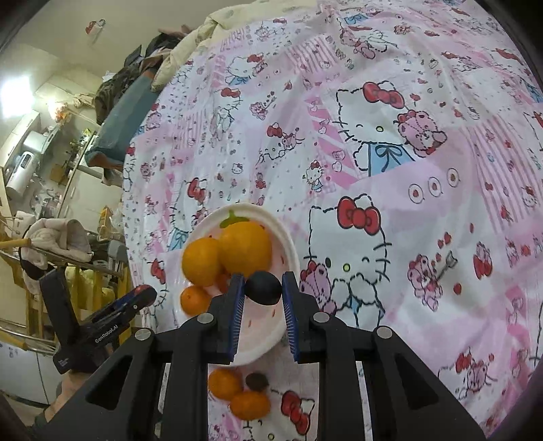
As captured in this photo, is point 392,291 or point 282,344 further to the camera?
point 282,344

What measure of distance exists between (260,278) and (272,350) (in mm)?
125

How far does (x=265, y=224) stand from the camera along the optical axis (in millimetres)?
234

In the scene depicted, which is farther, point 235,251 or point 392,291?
point 235,251

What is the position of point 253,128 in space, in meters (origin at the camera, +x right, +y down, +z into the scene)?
(-0.016, -0.156, 0.308)

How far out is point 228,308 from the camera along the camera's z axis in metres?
0.084

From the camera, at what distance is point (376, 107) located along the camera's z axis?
0.188 metres

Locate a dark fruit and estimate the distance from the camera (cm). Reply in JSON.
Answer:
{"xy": [256, 381], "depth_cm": 18.3}

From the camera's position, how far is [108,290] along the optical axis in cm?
144.1

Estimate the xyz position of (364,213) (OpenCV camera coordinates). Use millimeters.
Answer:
(91, -11, 175)

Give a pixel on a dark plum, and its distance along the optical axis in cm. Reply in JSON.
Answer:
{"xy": [263, 288], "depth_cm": 11.9}

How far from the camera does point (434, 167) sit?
0.140 metres

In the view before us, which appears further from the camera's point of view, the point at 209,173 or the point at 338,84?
the point at 209,173

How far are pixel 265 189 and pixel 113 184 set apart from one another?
0.802m

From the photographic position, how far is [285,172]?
251 mm

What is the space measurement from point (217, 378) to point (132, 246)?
0.386m

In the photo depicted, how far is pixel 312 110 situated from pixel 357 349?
0.909 ft

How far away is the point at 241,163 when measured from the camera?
0.294 m

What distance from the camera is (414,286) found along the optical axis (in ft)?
0.465
